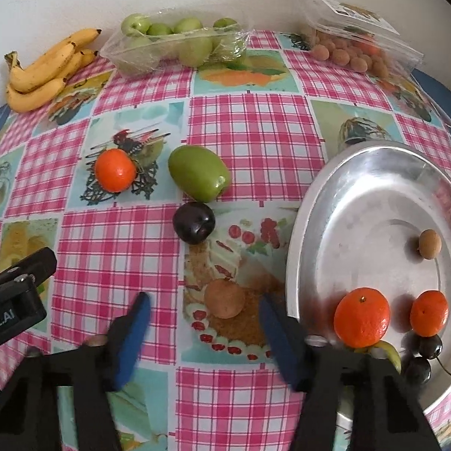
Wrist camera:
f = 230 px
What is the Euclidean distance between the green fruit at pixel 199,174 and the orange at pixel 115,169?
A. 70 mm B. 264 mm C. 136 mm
A.
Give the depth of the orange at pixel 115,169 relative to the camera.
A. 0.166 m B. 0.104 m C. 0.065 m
A.
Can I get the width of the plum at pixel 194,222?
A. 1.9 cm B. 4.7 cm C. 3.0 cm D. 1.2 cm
C.
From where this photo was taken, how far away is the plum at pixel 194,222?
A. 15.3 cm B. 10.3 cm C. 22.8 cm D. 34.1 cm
A.
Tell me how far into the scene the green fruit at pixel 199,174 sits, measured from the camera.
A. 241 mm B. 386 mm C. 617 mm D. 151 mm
D.
